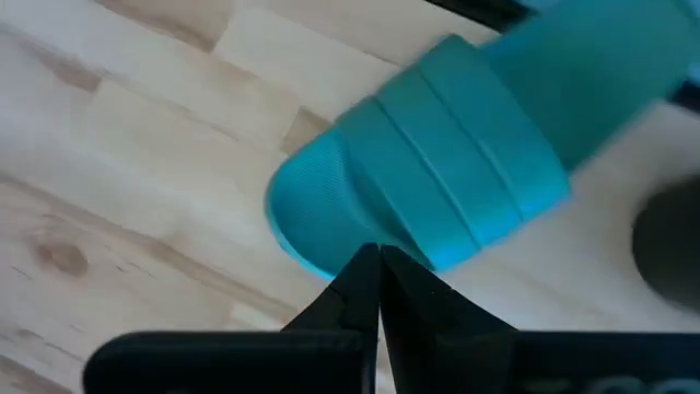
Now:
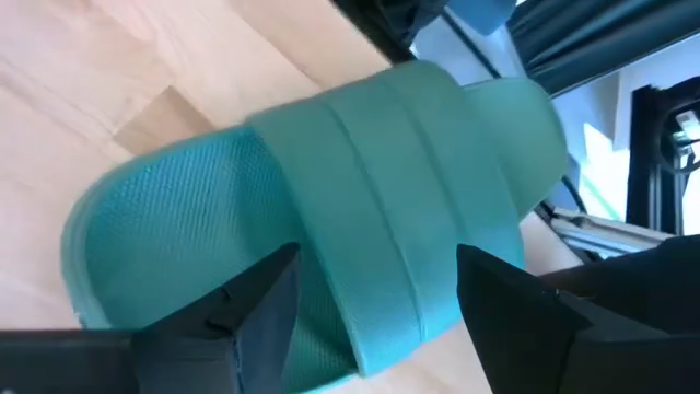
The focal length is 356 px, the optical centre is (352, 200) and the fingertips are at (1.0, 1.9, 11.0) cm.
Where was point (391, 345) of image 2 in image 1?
[450, 252]
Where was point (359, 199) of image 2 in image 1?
[406, 157]
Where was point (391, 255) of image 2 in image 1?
[434, 188]
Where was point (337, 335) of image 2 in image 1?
[412, 243]
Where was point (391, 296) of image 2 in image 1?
[439, 217]
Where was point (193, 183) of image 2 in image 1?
[321, 166]
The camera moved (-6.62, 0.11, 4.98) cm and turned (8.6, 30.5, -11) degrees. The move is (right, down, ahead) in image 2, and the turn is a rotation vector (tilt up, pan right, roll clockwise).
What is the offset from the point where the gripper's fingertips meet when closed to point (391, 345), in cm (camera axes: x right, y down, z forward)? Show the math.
Same point in image 1: (450, 252)
Lens distortion: small
With the camera's turn undone = (450, 252) rotated by (-8.6, -30.5, 11) degrees = (239, 309)
Disparity in x = 239 − 391 = -152 px
Pixels from centre = 239 − 352 = -113 px
Depth = (focal length × move right − pixels from centre × move ahead) ÷ disparity = (356 × (-6.62) − (-113) × 4.98) ÷ (-152) = (-2356.72 − (-562.74)) ÷ (-152) = -1793.98 ÷ (-152) = 11.8 cm
Right of the camera = (x − centre x) × depth ÷ focal length = (391 − 352) × 11.8 ÷ 356 = 1.3 cm
Down from the camera = (y − centre y) × depth ÷ focal length = (345 − 200) × 11.8 ÷ 356 = 4.8 cm
Offset = (right, down, depth) − fingertips = (1.3, 4.8, 11.8) − (1.0, 1.9, 11.0) = (0.3, 2.9, 0.8) cm
Would closing now pinch that exact spot? no
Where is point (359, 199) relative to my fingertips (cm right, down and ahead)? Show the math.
Same point in image 1: (406, 157)
Lens distortion: small
With the camera's turn undone = (406, 157) rotated by (-8.6, -30.5, 11) degrees = (213, 203)
Disparity in x = 213 − 359 = -146 px
Pixels from centre = 213 − 352 = -139 px
Depth = (focal length × move right − pixels from centre × move ahead) ÷ disparity = (356 × (-6.62) − (-139) × 4.98) ÷ (-146) = (-2356.72 − (-692.22)) ÷ (-146) = -1664.5 ÷ (-146) = 11.4 cm
Right of the camera = (x − centre x) × depth ÷ focal length = (359 − 352) × 11.4 ÷ 356 = 0.2 cm
Down from the camera = (y − centre y) × depth ÷ focal length = (199 − 200) × 11.4 ÷ 356 = 0.0 cm
Offset = (right, down, depth) − fingertips = (0.2, 0.0, 11.4) − (1.0, 1.9, 11.0) = (-0.8, -1.9, 0.4) cm
Would closing now pinch that exact spot? maybe
